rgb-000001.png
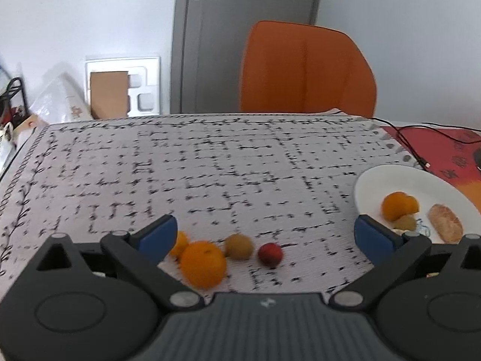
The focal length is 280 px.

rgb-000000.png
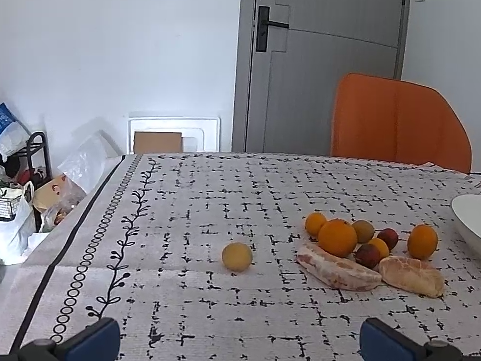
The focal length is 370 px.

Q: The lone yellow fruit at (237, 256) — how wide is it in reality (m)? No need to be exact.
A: 0.03
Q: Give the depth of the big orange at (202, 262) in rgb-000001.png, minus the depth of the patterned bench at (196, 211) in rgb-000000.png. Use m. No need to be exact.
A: -0.23
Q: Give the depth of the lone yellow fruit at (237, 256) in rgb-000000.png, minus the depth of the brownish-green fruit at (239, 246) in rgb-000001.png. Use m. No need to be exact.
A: 0.09
